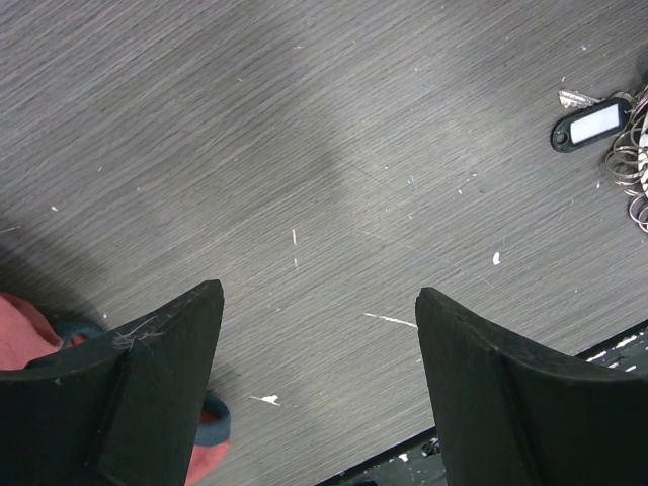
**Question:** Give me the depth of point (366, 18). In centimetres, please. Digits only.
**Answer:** 20.6

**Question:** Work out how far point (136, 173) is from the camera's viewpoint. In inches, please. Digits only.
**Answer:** 8.8

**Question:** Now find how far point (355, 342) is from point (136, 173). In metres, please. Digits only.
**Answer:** 0.178

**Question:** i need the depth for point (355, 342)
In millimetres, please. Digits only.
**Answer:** 281

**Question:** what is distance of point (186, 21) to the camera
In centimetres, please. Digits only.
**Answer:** 19.8

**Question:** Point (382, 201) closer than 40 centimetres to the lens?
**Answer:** yes

